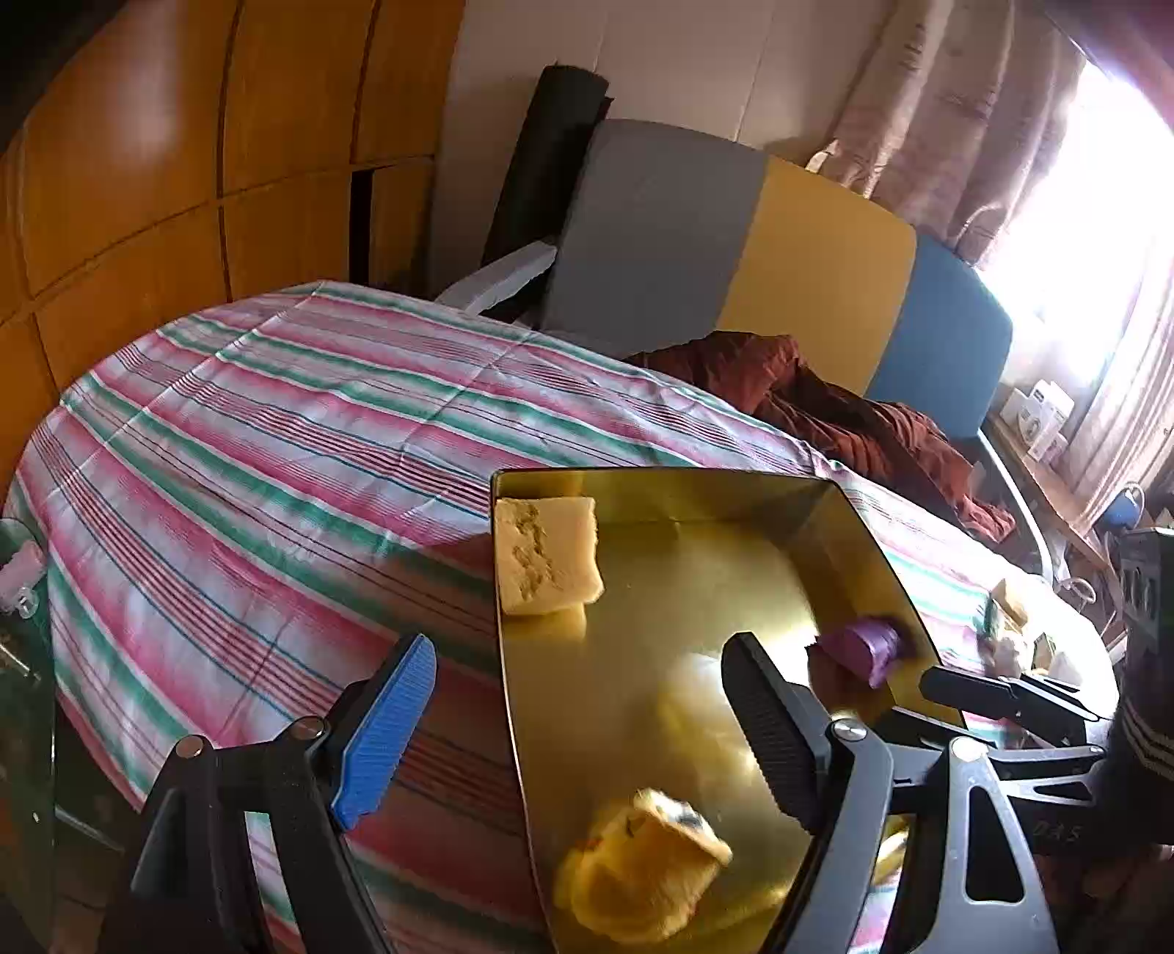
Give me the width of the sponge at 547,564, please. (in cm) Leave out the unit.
5.8
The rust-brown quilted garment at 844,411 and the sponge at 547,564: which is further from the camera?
rust-brown quilted garment
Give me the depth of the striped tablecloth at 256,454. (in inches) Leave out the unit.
11.8
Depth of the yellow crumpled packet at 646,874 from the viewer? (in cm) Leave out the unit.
11.9
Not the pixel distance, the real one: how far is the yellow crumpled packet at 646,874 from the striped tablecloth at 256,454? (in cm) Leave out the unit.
38.1
